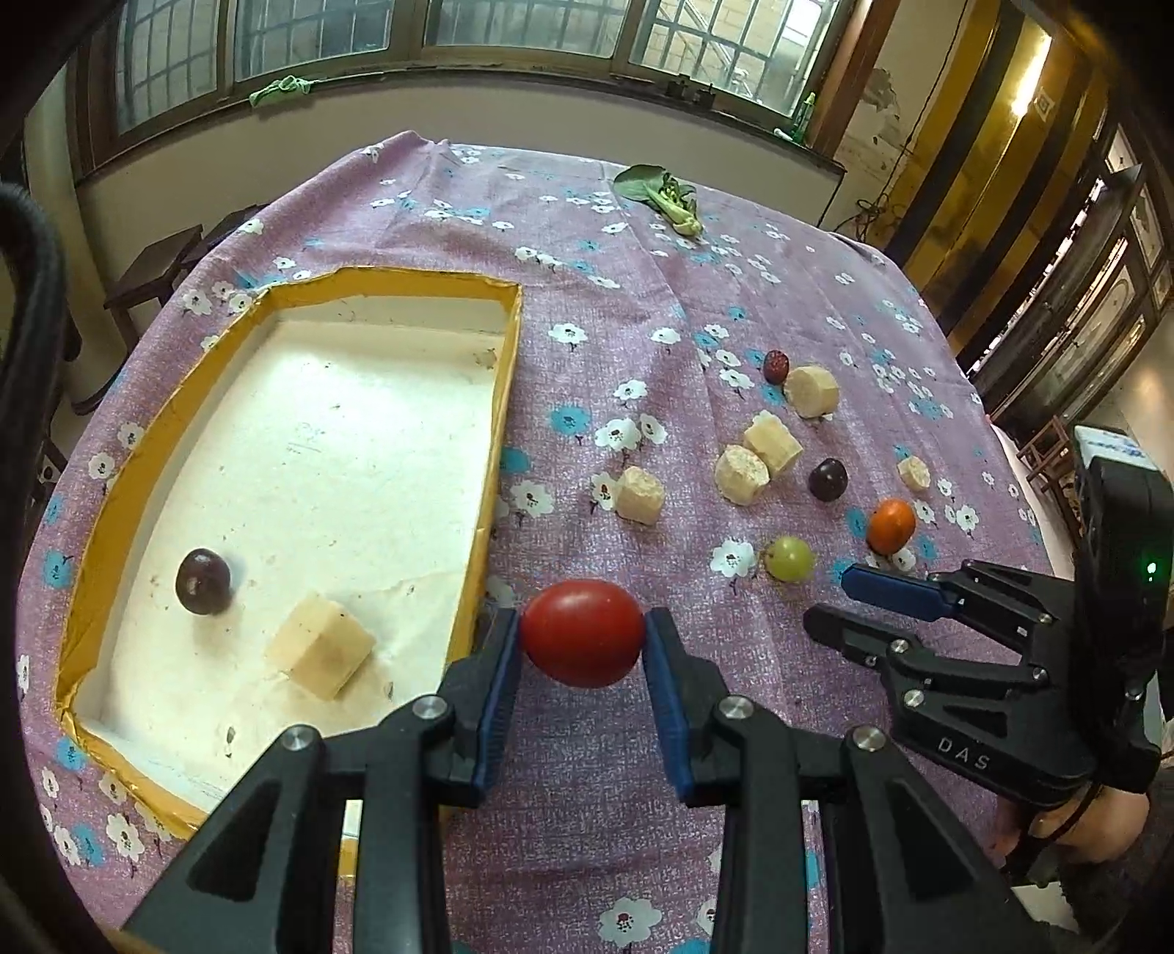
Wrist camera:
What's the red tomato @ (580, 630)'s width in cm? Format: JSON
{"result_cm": 3.1}

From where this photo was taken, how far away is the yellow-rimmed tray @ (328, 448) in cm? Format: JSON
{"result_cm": 20.9}

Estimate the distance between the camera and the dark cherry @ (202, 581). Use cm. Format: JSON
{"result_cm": 13.8}

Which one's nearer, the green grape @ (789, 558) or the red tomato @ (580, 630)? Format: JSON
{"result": "red tomato"}

